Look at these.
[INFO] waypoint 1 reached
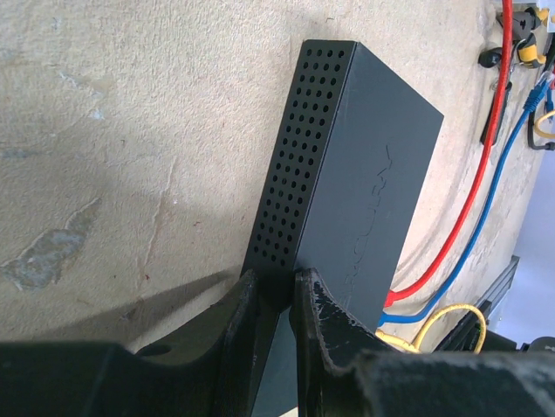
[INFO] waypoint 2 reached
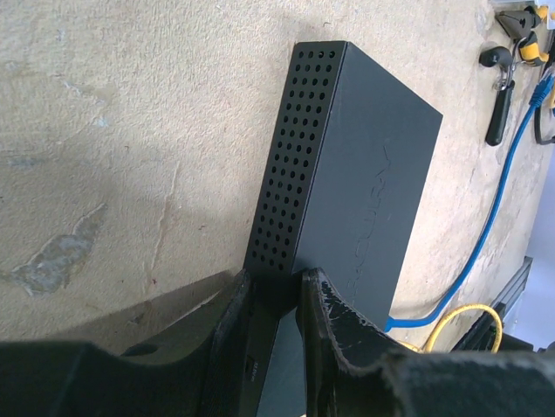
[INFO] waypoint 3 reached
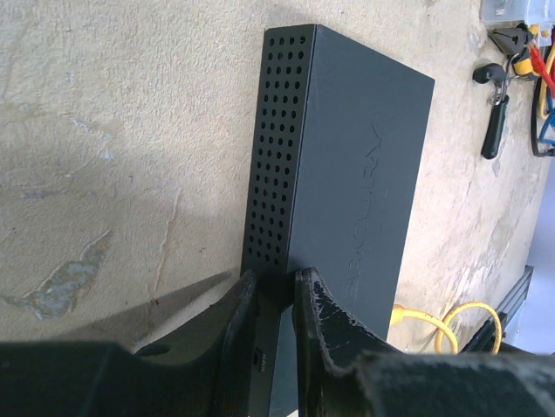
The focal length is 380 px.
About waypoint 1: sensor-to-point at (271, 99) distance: 5.6 inches
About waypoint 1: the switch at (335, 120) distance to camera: 5.4 inches
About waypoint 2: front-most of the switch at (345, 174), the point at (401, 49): the switch at (345, 174)
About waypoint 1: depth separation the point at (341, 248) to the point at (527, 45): 6.9 inches
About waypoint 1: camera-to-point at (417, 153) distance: 7.4 inches
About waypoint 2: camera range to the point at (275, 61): 5.6 inches
